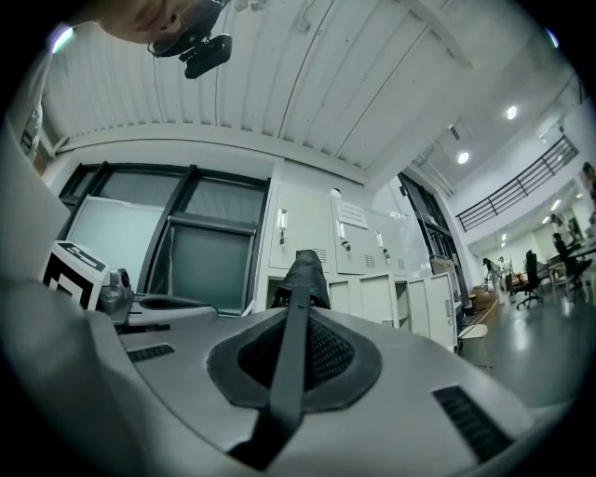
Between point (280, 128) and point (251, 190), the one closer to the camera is point (280, 128).
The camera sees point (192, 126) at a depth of 1.10 m.
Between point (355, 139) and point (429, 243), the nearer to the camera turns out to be point (355, 139).
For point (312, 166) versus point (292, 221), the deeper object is point (312, 166).
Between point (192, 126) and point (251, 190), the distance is 1.06 m.
